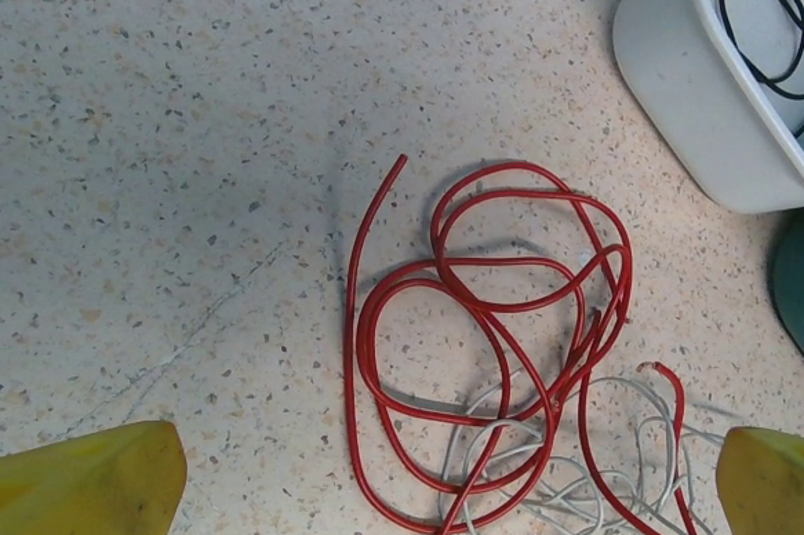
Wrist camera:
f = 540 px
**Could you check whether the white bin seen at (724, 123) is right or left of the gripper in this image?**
right

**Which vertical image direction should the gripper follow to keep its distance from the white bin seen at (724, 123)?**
down

